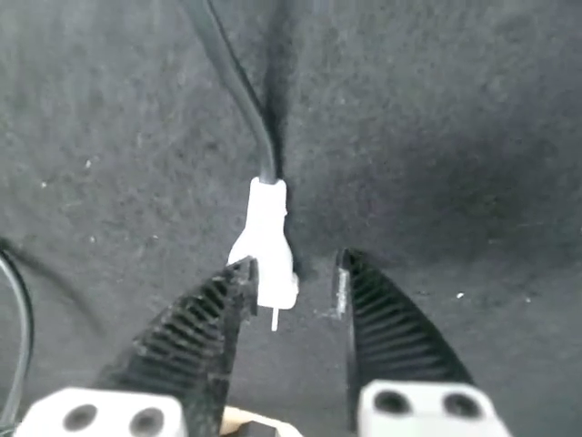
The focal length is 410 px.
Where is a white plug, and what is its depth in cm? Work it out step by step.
Pixel: (261, 240)
Edge pixels: (229, 258), (290, 251)
Span in the image = √((290 - 229)² + (258 - 251)²) = 61 px
Physical span ≈ 1.9 cm
Depth = focal length · physical span / span in the image = 410 · 1.9 / 61 = 12.8 cm
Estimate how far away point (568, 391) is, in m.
0.15
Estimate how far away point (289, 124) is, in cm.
9.8
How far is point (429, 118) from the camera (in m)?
0.09
